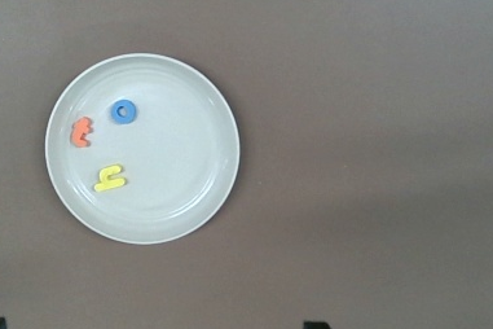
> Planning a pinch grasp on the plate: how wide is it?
19.8 cm.
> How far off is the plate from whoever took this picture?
53.0 cm.
